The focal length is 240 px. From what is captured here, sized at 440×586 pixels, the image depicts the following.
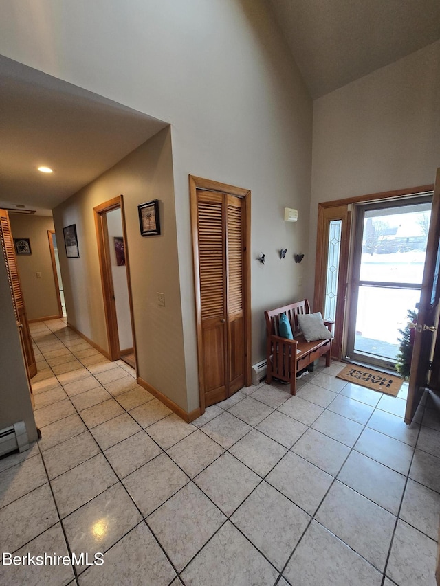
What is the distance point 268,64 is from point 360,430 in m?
3.65

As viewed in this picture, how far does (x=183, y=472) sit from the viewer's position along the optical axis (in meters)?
1.70

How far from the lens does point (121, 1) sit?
1.47 metres

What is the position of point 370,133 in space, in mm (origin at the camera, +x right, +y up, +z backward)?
(1725, 1824, -2742)

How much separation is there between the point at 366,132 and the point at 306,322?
232 centimetres

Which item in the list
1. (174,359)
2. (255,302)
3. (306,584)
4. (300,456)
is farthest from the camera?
(255,302)

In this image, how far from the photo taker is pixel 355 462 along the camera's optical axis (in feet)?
5.74

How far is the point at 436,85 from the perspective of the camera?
7.59ft

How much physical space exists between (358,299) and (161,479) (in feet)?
9.92

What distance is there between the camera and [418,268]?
275cm

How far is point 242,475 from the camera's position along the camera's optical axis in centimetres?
166

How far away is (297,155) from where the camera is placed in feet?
9.96

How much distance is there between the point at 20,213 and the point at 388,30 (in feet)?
22.1

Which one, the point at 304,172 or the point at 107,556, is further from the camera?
the point at 304,172

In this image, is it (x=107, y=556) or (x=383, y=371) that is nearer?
(x=107, y=556)

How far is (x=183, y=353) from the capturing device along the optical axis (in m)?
2.09

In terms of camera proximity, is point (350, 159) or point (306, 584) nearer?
point (306, 584)

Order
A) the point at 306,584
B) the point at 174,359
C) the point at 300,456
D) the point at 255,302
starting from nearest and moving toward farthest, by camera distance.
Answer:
the point at 306,584 < the point at 300,456 < the point at 174,359 < the point at 255,302

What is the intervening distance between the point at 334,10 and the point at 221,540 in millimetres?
4285

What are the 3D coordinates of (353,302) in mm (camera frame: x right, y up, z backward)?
(1818, -131, -3260)

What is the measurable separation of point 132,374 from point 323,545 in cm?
254

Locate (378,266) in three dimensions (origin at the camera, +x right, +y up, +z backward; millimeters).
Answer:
(2002, 330, -3029)

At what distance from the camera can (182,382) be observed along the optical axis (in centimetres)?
217
